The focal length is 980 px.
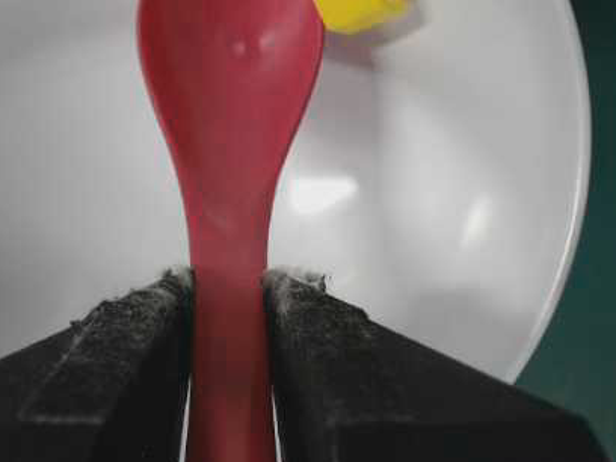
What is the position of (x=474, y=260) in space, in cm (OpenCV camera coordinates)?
(3.5, 0.6, 20.7)

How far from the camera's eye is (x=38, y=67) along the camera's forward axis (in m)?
0.230

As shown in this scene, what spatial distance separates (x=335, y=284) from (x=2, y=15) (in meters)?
0.099

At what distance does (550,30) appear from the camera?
7.11 inches

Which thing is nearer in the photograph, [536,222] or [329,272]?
[536,222]

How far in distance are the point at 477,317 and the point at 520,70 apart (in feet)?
0.163

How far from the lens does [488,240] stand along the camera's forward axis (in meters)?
0.205

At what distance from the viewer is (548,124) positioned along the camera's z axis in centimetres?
18.8

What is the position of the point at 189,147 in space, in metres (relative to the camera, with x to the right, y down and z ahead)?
(-0.021, -0.015, 0.175)

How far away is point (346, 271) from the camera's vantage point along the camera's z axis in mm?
235

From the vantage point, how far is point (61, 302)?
23.4 cm

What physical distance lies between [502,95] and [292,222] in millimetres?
63

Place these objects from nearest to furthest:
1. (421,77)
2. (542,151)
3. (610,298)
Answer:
(542,151)
(421,77)
(610,298)

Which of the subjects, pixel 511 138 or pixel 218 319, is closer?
pixel 218 319

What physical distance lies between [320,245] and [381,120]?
0.110 feet

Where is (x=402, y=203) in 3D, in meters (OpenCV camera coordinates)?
(0.022, -0.006, 0.228)

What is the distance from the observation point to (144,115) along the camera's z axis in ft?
0.776

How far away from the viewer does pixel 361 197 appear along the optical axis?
0.234 meters

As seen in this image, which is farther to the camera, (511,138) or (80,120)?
(80,120)

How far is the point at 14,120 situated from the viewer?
0.756 ft

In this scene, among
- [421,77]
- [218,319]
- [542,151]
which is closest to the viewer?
[218,319]

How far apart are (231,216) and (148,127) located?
0.247 ft

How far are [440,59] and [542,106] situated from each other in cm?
3.1
